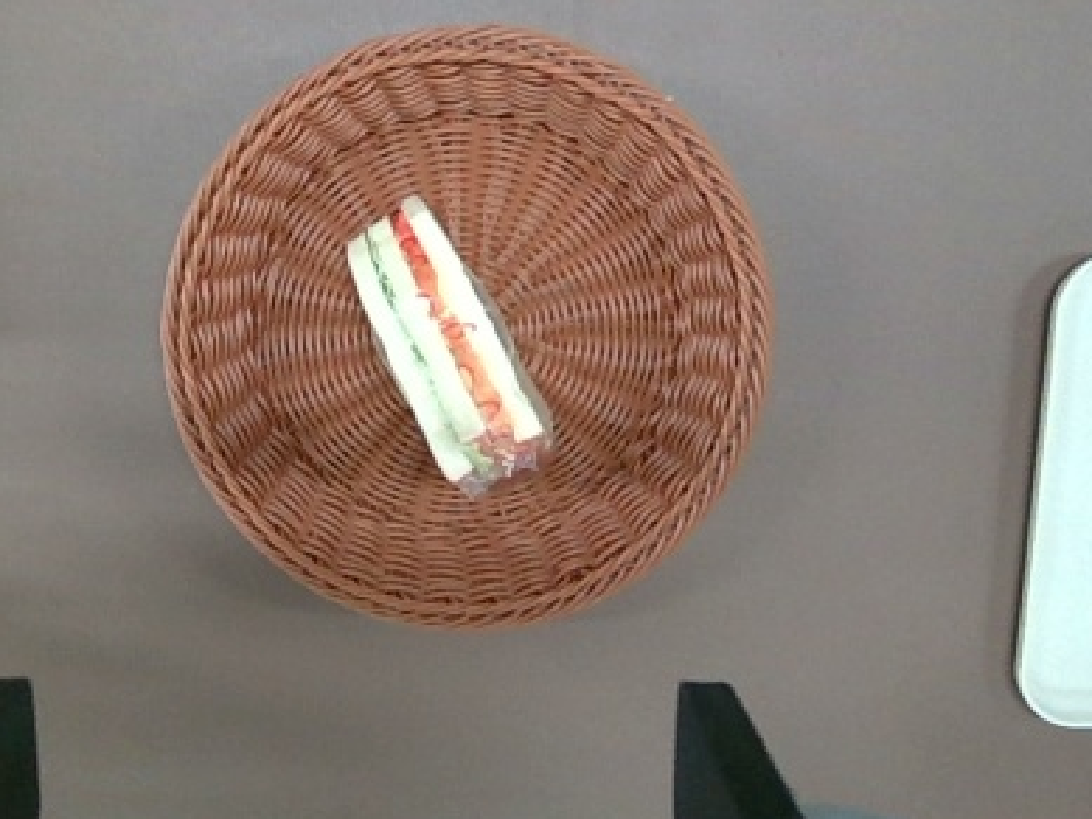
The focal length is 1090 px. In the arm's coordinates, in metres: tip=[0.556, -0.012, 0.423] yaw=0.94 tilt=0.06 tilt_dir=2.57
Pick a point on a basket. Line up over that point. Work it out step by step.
Basket: pixel (590, 208)
Where the gripper would land: (416, 396)
Offset right in the image ≈ 0.087 m
Offset up in the image ≈ 0.082 m
Image right, in the arm's axes = (cos(yaw), sin(yaw)) = (cos(0.94), sin(0.94)) = (0.590, 0.808)
Image up, in the arm's axes = (-sin(yaw), cos(yaw)) = (-0.808, 0.590)
Move = offset right × image right + offset up × image up = 0.087 × (0.590, 0.808) + 0.082 × (-0.808, 0.590) = (-0.015, 0.119) m
Goal = tip + move = (0.556, -0.012) + (-0.015, 0.119) = (0.541, 0.107) m
Distance to move = √((-0.015)² + 0.119²) = 0.120 m
Lined up before the move (within 0.02 m)? 0.120 ≥ 0.02, so no
